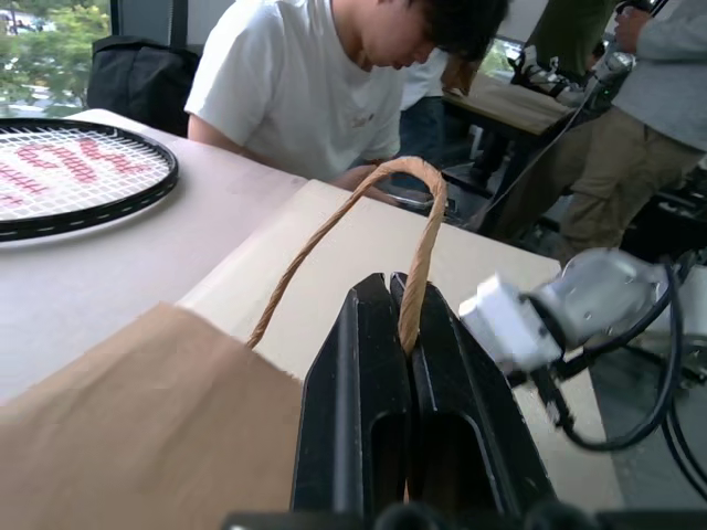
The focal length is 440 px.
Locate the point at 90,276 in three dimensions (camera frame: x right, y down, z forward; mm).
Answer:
(-237, 10, 385)

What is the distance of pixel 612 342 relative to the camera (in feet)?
0.896

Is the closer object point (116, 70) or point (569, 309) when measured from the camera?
point (569, 309)

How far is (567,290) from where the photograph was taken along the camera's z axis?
10.94 inches

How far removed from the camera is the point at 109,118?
2.281 ft

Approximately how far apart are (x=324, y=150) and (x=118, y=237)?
0.479 m

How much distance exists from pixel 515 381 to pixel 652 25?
47.32 inches

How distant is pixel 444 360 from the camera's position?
0.066 m

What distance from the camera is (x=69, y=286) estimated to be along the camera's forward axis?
1.207 ft

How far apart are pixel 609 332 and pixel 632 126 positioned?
1122mm

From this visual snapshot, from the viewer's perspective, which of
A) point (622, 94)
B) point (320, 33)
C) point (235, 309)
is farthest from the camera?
point (622, 94)

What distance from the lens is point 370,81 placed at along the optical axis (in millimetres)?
815

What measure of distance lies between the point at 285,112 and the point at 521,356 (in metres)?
0.634

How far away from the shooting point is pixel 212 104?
0.694 metres

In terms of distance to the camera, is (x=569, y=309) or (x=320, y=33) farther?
(x=320, y=33)

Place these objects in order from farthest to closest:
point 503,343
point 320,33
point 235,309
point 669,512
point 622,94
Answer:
point 622,94 > point 320,33 > point 235,309 > point 503,343 > point 669,512

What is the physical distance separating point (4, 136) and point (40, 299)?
316 millimetres

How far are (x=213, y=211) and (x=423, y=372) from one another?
50.5cm

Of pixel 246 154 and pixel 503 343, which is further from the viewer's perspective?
pixel 246 154

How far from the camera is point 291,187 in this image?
64.7 cm

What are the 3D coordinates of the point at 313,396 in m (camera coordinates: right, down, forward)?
(-0.006, 0.019, 0.063)

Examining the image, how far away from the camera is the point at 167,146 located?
0.660 m

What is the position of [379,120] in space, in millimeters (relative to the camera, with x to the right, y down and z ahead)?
(54, -299, 889)
